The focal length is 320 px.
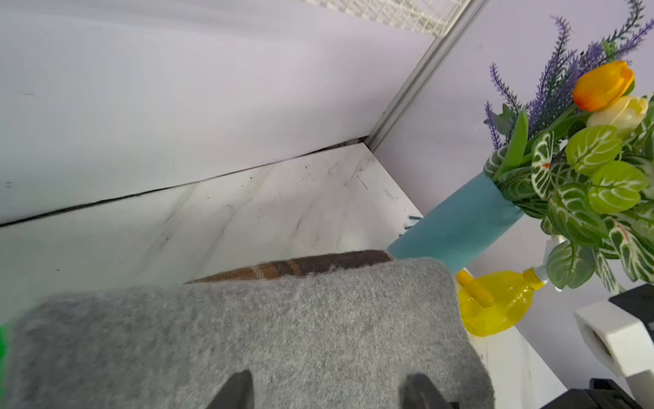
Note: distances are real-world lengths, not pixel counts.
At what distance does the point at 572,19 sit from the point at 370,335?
23.22 inches

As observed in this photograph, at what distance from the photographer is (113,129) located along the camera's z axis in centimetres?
30.5

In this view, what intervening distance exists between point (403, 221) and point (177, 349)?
1.724ft

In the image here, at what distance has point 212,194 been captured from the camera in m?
0.440

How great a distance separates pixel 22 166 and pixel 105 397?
23.7cm

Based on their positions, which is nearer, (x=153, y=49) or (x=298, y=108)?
(x=153, y=49)

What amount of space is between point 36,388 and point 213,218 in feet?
0.959

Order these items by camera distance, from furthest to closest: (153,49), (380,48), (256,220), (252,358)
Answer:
(380,48), (256,220), (153,49), (252,358)

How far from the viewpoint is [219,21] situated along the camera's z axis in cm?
29.4

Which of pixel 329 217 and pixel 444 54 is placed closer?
pixel 329 217

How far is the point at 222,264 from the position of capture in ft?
1.266

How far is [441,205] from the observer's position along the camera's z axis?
45.4 centimetres

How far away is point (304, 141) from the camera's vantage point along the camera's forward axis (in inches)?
22.48

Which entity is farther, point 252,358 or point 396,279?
point 396,279

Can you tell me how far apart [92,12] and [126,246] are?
0.690 feet

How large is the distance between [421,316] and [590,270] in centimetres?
18.4

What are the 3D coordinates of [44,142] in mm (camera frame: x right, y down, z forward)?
(-237, -49, 274)

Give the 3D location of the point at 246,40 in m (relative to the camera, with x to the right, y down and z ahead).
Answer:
(-0.082, -0.157, 0.330)

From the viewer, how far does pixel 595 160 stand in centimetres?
25.4

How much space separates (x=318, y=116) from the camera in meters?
0.537

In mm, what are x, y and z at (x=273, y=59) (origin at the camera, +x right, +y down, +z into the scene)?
(-62, -158, 373)

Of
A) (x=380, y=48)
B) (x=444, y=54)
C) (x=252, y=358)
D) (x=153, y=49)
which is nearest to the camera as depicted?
(x=252, y=358)

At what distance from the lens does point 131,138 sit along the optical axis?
326 millimetres
